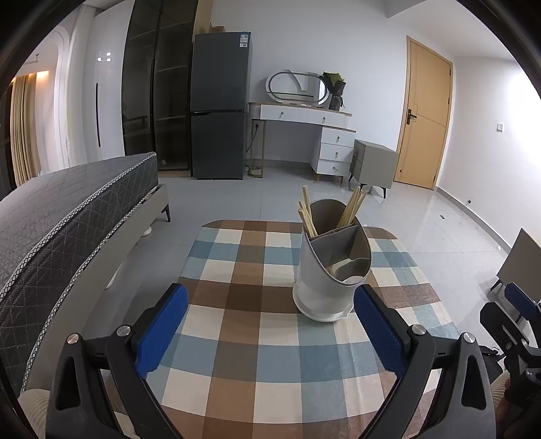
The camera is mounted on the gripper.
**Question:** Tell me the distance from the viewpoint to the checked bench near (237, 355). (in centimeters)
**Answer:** The checked bench near (237, 355) sits about 26.9 cm away.

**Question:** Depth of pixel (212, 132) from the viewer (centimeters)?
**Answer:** It's 162.4 cm away.

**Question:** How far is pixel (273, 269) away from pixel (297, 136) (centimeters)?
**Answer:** Close to 210.4 cm.

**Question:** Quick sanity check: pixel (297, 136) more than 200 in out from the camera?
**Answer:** No.

